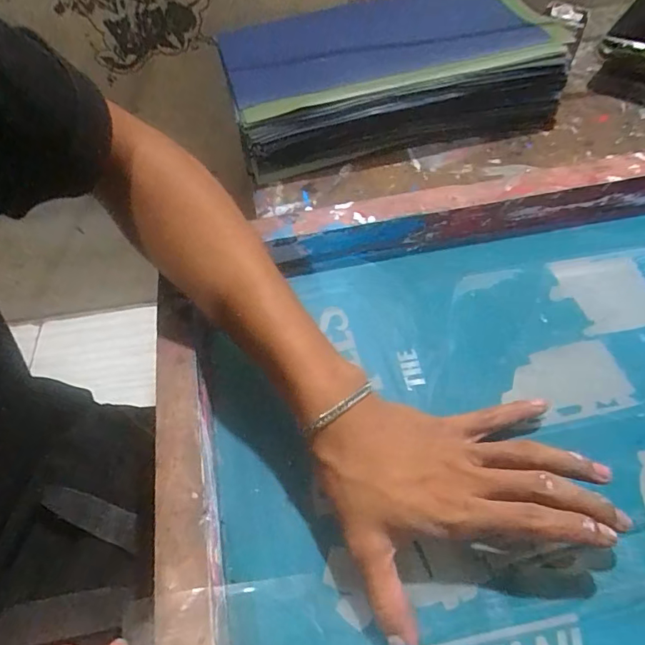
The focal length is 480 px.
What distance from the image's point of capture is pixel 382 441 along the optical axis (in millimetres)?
278

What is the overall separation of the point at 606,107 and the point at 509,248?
0.841ft

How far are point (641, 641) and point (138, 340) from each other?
1.19m

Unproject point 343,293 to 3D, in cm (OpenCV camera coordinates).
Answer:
(1.7, -2.5, 40.4)

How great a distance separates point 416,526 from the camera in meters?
0.26

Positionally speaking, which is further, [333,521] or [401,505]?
[333,521]

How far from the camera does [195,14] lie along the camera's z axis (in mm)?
769

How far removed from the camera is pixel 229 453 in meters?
0.32

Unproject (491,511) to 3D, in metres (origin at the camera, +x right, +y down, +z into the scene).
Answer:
(0.089, 0.100, 0.262)

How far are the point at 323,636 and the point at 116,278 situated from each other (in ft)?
3.68

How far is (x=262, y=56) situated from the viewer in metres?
0.51

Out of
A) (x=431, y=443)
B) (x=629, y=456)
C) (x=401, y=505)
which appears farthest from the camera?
(x=629, y=456)

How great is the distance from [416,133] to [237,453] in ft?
1.22

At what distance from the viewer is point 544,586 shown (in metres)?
0.27

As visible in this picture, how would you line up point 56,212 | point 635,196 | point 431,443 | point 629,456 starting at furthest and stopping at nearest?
1. point 56,212
2. point 635,196
3. point 629,456
4. point 431,443

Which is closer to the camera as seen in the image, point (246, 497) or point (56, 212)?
point (246, 497)

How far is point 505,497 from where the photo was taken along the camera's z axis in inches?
10.52

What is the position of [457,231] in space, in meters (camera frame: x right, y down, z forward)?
(0.118, -0.081, 0.427)

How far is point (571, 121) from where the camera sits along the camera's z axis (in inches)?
21.05

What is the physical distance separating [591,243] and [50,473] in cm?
46.9

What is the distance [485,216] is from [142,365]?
103.2cm

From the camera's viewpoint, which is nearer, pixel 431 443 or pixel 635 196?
pixel 431 443

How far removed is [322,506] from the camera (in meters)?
0.30
